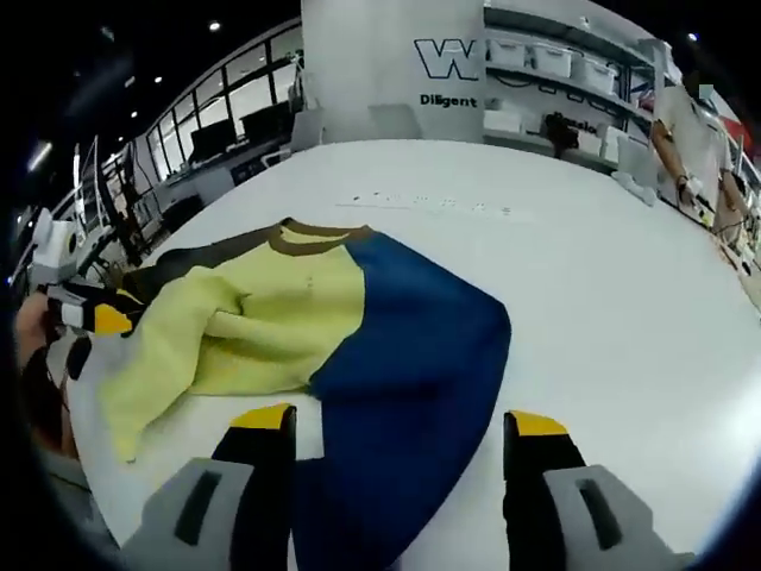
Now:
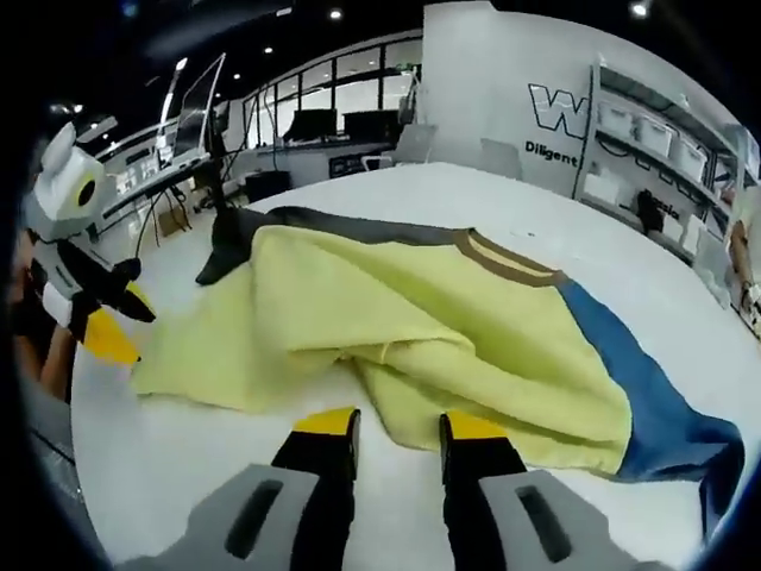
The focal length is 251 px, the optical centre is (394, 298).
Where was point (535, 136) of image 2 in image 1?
[428, 88]
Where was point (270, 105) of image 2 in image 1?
[172, 130]
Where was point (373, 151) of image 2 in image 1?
[271, 148]
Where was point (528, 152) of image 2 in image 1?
[424, 105]
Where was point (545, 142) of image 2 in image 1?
[439, 91]
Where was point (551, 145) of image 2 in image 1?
[446, 93]
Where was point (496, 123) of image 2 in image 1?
[386, 86]
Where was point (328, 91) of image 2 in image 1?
[223, 99]
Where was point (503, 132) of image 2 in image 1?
[395, 93]
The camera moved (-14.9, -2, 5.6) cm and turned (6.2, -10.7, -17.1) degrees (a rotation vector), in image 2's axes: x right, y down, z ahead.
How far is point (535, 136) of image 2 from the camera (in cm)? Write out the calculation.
In image 1: (428, 88)
Lens distortion: too large to triangulate
Depth by eye ≈ 172.9 cm
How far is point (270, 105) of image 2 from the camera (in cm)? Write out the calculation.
In image 1: (172, 130)
Lens distortion: too large to triangulate
Depth by eye ≈ 376.1 cm
